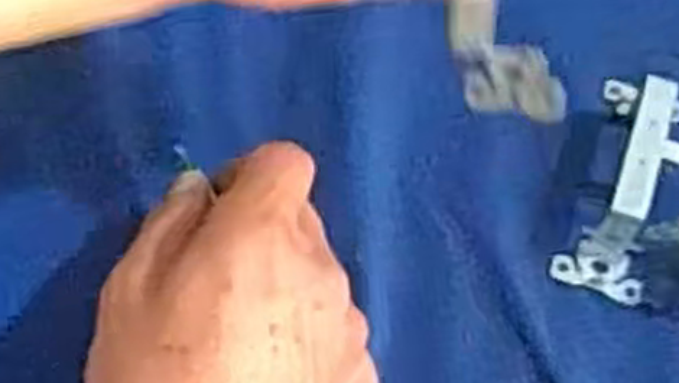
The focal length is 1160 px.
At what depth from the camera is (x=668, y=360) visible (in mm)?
425

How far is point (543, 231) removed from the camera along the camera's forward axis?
44.5 cm

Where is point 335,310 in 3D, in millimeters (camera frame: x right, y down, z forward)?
(-1, 36, 354)

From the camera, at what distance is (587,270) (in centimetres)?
44.2

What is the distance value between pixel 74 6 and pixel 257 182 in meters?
0.079

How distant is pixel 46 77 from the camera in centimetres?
45.3

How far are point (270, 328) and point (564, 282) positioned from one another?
144 millimetres

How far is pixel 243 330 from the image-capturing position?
0.334 metres

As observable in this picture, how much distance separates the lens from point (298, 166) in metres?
0.379

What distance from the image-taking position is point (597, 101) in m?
0.500

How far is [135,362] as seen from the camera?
33.6 centimetres

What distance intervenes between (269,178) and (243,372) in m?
0.065

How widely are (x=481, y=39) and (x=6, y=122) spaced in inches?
7.95

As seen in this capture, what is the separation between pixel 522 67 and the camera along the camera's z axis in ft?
1.183

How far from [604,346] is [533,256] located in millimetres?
41

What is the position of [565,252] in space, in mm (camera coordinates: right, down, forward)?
(84, 23, 443)

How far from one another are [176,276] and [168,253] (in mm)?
12

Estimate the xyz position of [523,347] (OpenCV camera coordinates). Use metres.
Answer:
(0.066, 0.056, 0.422)
